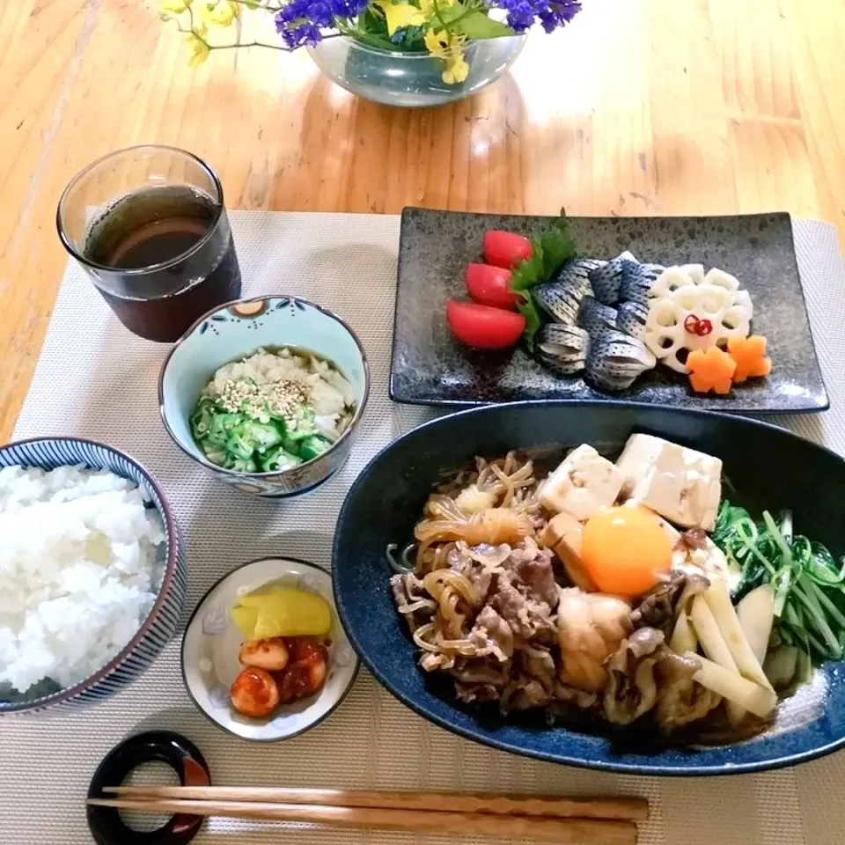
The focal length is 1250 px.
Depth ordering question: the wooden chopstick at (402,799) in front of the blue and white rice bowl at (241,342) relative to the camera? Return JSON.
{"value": true}

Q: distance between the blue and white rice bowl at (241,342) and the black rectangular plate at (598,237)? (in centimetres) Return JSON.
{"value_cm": 20.1}

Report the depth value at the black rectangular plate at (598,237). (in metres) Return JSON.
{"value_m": 0.667}

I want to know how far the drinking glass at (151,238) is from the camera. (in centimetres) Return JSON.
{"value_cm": 62.2}

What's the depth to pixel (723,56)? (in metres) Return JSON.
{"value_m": 0.747}

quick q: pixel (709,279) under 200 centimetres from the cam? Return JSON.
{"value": true}

